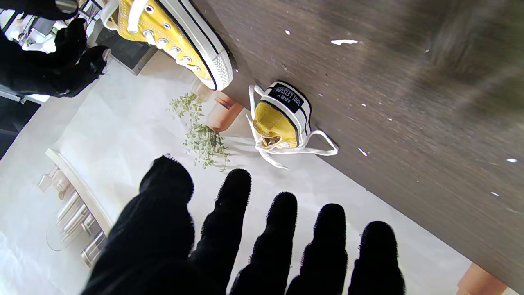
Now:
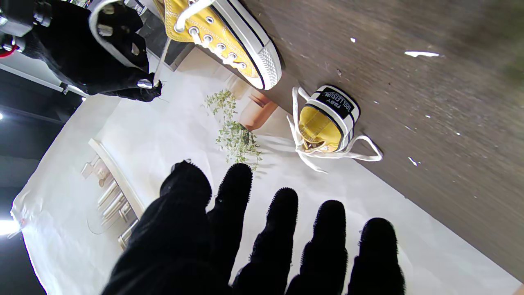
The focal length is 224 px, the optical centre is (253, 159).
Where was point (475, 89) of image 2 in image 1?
[392, 73]
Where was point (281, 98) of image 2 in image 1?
[245, 98]
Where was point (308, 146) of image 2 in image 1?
[268, 143]
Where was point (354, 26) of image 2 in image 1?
[285, 17]
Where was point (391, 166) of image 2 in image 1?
[347, 159]
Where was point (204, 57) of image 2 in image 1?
[168, 60]
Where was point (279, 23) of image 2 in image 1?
[224, 19]
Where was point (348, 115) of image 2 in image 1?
[299, 109]
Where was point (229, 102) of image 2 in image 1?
[194, 105]
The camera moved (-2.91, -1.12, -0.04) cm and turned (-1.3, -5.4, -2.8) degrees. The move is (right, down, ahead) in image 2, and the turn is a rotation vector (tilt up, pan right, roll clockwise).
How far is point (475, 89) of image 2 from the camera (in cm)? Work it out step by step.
In image 1: (392, 73)
Lens distortion: small
Corrected for the turn = (392, 73) rotated by (1.3, 5.4, 2.8) degrees = (429, 69)
Parallax in x = 429 - 475 = -46 px
Pixels from centre = 429 - 253 = 176 px
Depth = (focal length * move right - pixels from centre * move ahead) / parallax = (224 * (-2.91) - 176 * (-0.04)) / (-46) = (-651.84 - (-7.04)) / (-46) = -644.8 / (-46) = 14.0 cm
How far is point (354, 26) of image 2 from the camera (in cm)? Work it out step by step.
In image 1: (285, 17)
Lens distortion: small
Corrected for the turn = (285, 17) rotated by (1.3, 5.4, 2.8) degrees = (315, 9)
Parallax in x = 315 - 354 = -39 px
Pixels from centre = 315 - 253 = 62 px
Depth = (focal length * move right - pixels from centre * move ahead) / parallax = (224 * (-2.91) - 62 * (-0.04)) / (-39) = (-651.84 - (-2.48)) / (-39) = -649.36 / (-39) = 16.7 cm
